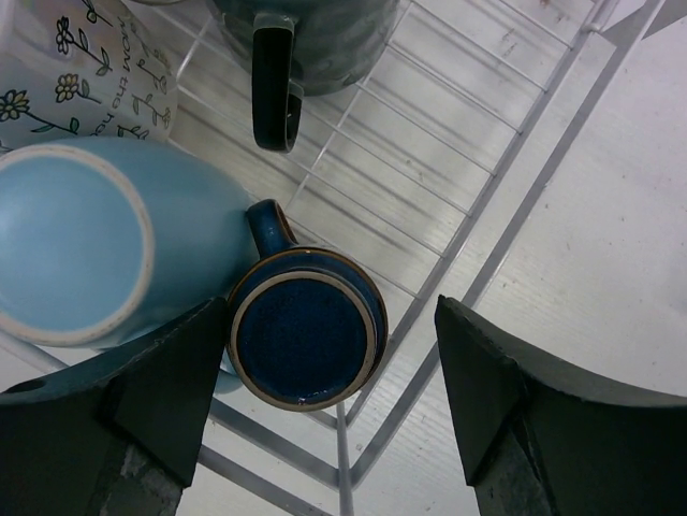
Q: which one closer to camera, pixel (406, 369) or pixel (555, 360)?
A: Pixel (555, 360), I think.
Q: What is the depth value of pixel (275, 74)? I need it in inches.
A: I'd estimate 5.9 inches.
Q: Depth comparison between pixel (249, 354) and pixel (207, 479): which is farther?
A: Farther: pixel (207, 479)
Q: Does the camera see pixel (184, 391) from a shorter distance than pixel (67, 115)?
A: Yep
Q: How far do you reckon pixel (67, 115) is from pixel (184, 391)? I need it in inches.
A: Roughly 4.1 inches in a straight line.
